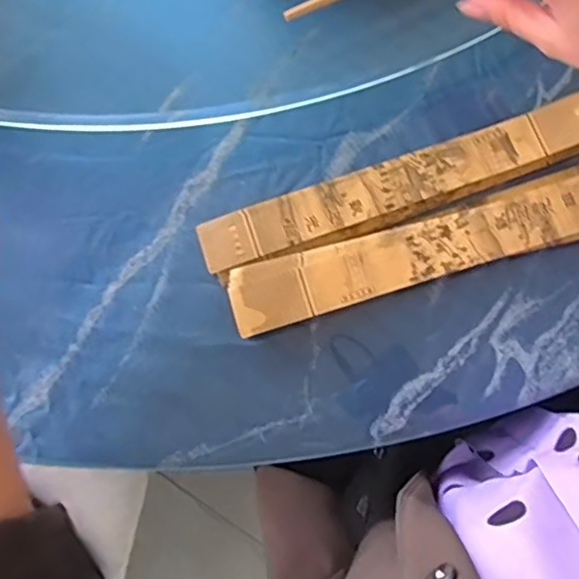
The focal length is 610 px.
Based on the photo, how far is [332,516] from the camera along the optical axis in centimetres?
54.2

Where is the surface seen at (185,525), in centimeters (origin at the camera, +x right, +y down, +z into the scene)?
(-17.2, 39.6, 107.8)

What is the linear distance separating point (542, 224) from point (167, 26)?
28.4 cm

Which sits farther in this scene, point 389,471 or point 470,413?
point 389,471

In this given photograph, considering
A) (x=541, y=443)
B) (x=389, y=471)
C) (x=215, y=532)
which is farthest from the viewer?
(x=215, y=532)

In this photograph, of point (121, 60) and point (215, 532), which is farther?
point (215, 532)

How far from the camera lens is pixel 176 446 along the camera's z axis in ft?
1.22

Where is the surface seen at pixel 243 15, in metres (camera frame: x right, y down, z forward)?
(-0.032, -0.191, 0.414)

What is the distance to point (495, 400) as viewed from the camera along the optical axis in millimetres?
357

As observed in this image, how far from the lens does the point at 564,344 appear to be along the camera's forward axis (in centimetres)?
35.5

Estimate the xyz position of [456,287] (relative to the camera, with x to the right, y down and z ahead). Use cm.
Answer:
(10.4, -0.1, 37.0)

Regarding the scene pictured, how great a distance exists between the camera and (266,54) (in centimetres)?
40.8

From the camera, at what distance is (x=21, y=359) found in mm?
391

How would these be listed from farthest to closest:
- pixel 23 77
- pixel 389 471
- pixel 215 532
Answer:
1. pixel 215 532
2. pixel 389 471
3. pixel 23 77

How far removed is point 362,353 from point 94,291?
0.17m

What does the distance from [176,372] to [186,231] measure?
3.46 inches

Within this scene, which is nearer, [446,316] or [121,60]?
[446,316]

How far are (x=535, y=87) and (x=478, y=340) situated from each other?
17.3 cm

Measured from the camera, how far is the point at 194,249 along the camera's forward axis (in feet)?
1.27

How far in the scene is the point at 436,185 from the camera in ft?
1.20

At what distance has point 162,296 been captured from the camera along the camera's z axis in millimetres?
386

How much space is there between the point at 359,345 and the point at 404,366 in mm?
30

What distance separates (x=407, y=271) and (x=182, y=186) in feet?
0.51
